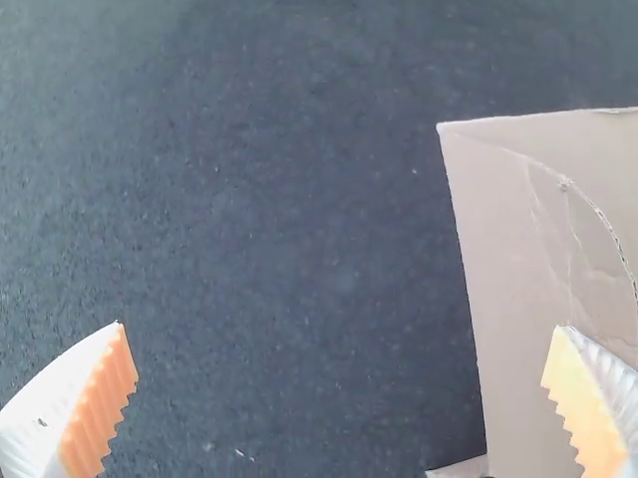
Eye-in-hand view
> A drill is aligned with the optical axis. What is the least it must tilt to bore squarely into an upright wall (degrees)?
67 degrees
